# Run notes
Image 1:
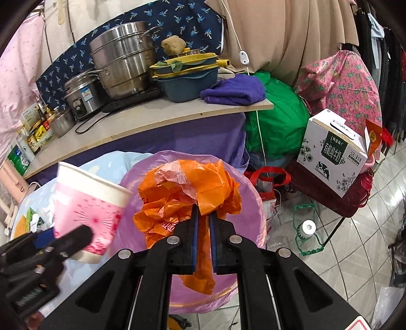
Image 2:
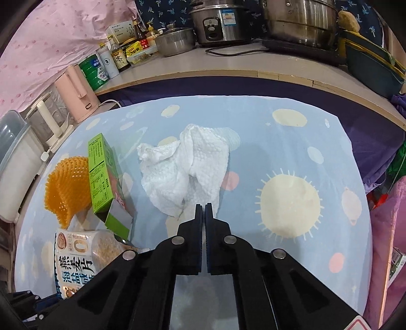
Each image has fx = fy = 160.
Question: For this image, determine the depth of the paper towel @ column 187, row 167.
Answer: Approx. 14.7 centimetres.

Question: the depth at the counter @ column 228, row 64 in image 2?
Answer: Approx. 30.8 centimetres.

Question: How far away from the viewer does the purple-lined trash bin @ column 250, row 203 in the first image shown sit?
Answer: Approx. 23.0 centimetres.

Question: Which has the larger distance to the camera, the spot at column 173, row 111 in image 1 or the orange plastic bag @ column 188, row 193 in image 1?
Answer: The spot at column 173, row 111 in image 1.

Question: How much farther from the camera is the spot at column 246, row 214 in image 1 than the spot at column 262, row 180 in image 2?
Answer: 9.4 centimetres.

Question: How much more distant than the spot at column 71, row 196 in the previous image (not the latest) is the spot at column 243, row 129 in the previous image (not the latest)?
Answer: Approx. 47.5 centimetres.

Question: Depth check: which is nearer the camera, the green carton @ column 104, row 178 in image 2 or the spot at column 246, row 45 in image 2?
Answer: The green carton @ column 104, row 178 in image 2.

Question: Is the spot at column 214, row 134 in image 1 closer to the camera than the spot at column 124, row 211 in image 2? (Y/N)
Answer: N.

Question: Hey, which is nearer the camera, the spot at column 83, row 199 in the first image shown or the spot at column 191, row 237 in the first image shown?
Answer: The spot at column 191, row 237 in the first image shown.

